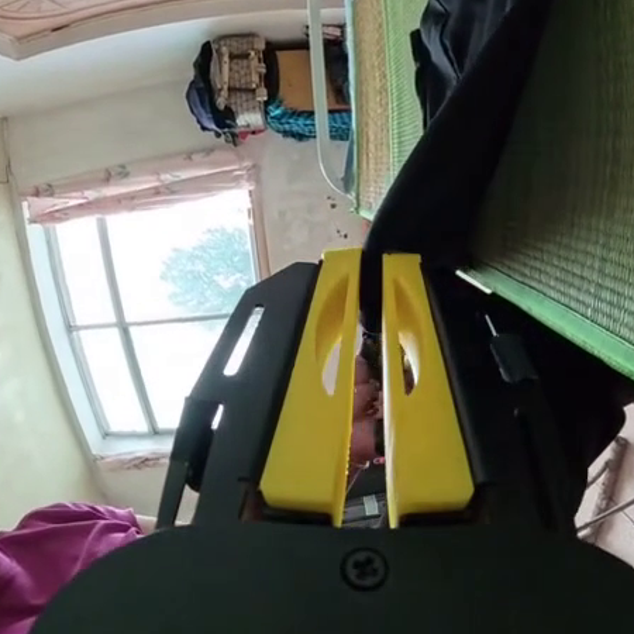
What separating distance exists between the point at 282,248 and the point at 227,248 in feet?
2.093

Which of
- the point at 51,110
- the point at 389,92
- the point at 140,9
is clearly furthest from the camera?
the point at 51,110

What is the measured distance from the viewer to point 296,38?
8.322ft

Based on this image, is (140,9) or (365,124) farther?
(140,9)

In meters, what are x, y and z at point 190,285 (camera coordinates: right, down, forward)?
(-1.418, -0.329, 4.324)

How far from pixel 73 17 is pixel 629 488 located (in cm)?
381.6

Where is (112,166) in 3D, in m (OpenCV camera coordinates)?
(-2.120, -1.433, 3.549)

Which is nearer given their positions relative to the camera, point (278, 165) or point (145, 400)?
point (278, 165)

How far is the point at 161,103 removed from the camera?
10.849ft

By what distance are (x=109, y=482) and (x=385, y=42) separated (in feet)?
19.187

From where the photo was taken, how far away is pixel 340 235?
3.821 meters

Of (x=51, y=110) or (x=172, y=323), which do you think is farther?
(x=172, y=323)

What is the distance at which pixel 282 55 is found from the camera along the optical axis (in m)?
2.525

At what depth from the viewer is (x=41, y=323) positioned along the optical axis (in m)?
4.020

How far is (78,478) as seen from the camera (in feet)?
14.624

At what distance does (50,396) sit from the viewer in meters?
4.144

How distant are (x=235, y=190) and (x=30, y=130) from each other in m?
2.419

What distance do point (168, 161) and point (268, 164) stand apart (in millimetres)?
991

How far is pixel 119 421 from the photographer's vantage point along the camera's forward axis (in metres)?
5.138

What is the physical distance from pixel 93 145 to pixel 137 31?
174.1 centimetres

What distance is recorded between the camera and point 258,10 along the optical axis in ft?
6.668

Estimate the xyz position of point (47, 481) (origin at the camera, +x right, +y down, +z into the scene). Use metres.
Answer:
(-3.088, 1.923, 3.797)

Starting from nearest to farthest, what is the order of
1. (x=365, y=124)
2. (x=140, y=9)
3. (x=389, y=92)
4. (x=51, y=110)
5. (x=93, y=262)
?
(x=389, y=92) → (x=365, y=124) → (x=140, y=9) → (x=51, y=110) → (x=93, y=262)
